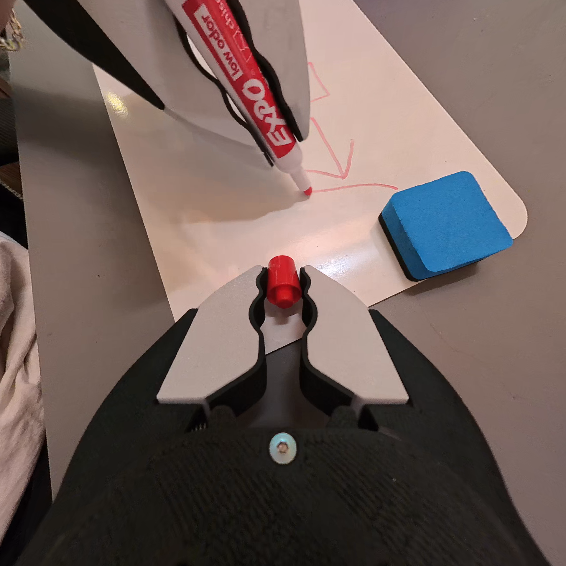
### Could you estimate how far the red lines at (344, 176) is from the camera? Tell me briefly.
166 mm from the camera.

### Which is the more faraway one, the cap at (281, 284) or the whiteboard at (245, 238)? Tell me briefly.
It's the whiteboard.

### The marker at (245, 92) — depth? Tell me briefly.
Looks like 102 mm.

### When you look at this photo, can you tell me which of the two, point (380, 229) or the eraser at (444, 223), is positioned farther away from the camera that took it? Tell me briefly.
My answer is point (380, 229).

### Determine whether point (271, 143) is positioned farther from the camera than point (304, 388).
yes

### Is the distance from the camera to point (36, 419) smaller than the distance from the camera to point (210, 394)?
no

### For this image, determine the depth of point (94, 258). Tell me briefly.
162 mm, roughly.

